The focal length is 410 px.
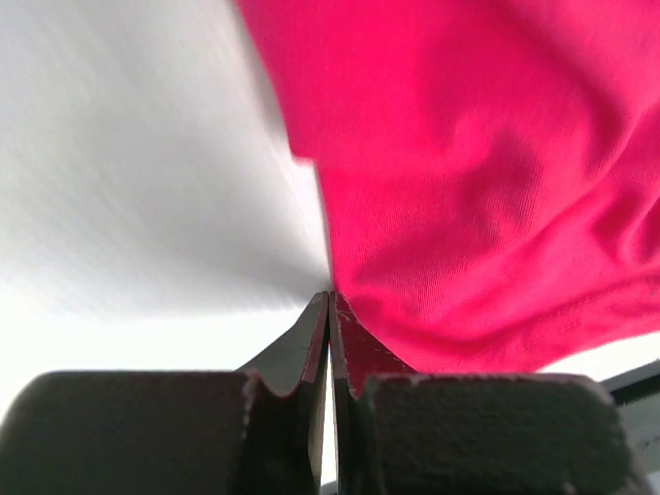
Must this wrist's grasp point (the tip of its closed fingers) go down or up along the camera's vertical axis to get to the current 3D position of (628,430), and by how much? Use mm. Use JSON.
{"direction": "down", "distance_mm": 90}

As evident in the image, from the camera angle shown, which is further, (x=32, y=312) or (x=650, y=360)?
(x=650, y=360)

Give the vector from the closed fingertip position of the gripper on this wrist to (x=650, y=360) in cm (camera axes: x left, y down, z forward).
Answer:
(-17.8, 3.4, 6.6)

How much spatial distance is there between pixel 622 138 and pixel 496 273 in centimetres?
5.5

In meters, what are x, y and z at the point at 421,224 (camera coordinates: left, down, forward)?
(-0.030, -0.013, 0.128)

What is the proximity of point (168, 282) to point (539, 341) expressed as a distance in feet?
0.48

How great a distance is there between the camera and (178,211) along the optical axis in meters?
0.12

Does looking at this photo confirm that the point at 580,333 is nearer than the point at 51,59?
No

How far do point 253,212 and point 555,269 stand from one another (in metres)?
0.11

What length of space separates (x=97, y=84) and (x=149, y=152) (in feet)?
0.06

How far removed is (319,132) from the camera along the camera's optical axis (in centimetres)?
10.3

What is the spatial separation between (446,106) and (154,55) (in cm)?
7.3

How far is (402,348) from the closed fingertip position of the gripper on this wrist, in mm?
36

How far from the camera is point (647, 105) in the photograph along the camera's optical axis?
107 mm

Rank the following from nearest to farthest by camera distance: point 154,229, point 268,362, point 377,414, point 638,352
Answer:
point 377,414, point 268,362, point 154,229, point 638,352

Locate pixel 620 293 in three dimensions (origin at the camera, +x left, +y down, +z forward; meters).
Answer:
(-0.118, 0.011, 0.158)

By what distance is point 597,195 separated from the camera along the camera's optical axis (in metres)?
0.13

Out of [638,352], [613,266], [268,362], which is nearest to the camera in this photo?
[268,362]

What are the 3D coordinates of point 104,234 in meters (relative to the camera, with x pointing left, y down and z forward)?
(0.065, -0.009, 0.119)

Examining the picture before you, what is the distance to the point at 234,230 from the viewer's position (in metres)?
0.12

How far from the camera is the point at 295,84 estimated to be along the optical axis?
0.313ft

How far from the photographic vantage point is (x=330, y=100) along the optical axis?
9.9cm

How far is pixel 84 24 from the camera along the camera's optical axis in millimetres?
86

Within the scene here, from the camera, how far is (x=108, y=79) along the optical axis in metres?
0.09

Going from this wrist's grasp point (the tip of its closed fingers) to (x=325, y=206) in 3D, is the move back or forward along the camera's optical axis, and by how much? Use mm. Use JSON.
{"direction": "back", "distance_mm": 24}

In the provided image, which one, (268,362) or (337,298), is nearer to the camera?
(268,362)

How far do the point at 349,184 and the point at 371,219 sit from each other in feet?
0.05
